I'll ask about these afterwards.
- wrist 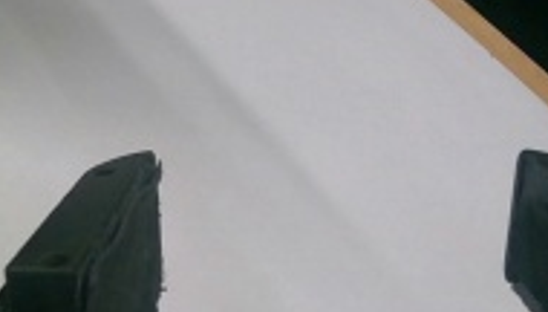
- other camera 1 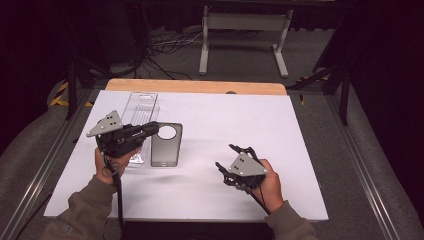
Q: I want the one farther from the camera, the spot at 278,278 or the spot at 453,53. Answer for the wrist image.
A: spot at 453,53
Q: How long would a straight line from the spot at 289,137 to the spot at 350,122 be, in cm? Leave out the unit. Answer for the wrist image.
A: 4.2
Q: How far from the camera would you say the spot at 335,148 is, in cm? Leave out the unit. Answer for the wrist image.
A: 29.9
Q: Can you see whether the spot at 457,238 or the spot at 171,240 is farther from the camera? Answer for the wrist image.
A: spot at 457,238
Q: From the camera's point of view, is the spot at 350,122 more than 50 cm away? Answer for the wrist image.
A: no
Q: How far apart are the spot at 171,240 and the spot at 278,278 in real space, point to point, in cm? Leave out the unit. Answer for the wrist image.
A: 4.2
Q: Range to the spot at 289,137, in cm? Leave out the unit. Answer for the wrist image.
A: 29.1
